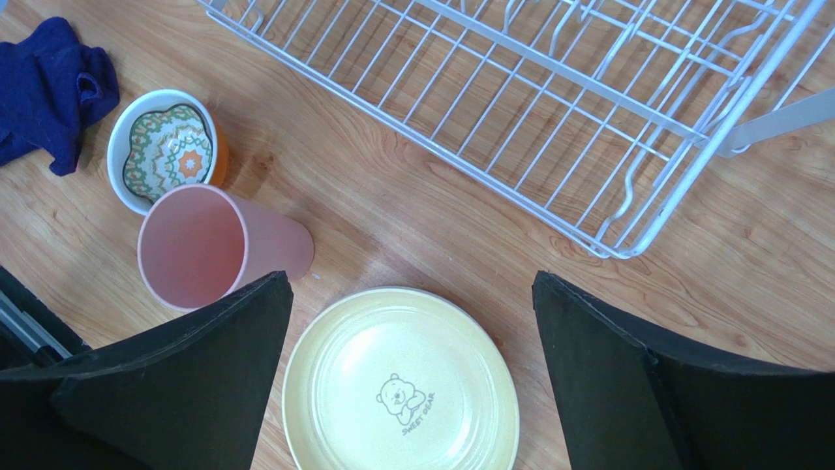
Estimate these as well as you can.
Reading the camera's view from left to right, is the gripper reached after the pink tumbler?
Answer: yes
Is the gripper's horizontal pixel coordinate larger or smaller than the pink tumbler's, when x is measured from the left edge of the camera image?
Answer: larger
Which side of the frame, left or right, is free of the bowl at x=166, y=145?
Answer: right
